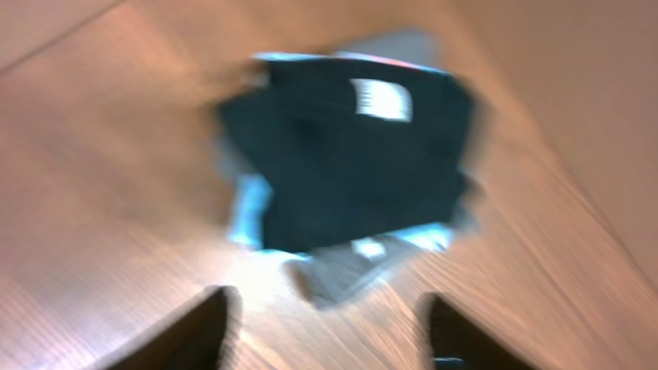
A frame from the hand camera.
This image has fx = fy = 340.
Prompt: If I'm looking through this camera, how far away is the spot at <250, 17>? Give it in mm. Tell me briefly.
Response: Looking through the camera, the spot at <250, 17> is about 429 mm away.

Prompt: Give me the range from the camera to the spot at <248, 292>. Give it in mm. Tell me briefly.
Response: The estimated depth of the spot at <248, 292> from the camera is 402 mm.

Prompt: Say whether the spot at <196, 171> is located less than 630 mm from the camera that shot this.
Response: Yes

